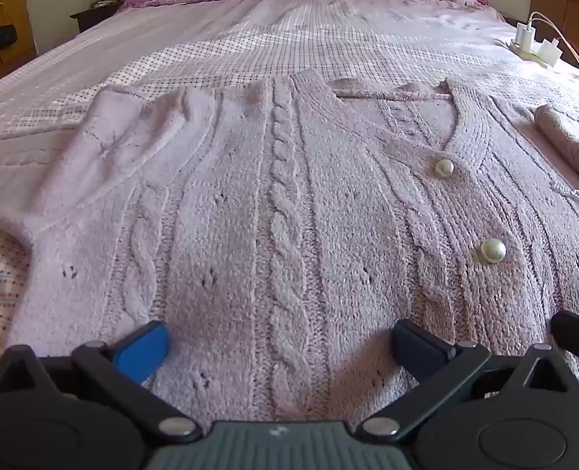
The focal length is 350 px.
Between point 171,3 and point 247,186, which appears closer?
point 247,186

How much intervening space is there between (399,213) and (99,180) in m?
0.18

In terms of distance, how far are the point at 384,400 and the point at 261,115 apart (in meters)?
0.22

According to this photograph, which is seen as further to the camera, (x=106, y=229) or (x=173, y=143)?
(x=173, y=143)

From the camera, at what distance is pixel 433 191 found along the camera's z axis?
0.633 feet

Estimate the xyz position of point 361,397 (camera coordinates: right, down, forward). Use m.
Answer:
(0.027, 0.059, 0.116)

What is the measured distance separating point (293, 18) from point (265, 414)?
29.67 inches

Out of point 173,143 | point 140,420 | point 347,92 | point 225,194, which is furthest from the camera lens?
point 347,92

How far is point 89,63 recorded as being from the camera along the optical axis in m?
0.50

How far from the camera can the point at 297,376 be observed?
0.397ft

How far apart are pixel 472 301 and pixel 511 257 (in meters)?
0.04

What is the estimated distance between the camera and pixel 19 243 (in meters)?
0.16

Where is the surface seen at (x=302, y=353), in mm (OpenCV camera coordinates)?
(5, 45, 127)

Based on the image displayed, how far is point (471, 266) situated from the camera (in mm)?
152

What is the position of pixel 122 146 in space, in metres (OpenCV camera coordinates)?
(-0.120, -0.065, 0.227)

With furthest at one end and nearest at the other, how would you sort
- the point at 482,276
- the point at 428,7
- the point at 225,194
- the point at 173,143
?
the point at 428,7 → the point at 173,143 → the point at 225,194 → the point at 482,276

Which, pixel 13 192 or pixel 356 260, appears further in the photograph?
pixel 13 192

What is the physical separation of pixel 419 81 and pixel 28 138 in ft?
1.39

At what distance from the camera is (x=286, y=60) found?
39.0 centimetres

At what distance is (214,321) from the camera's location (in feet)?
0.44

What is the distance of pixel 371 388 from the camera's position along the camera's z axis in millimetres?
118

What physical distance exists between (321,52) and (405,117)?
21.5 cm

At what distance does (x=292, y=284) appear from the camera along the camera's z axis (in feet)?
0.48
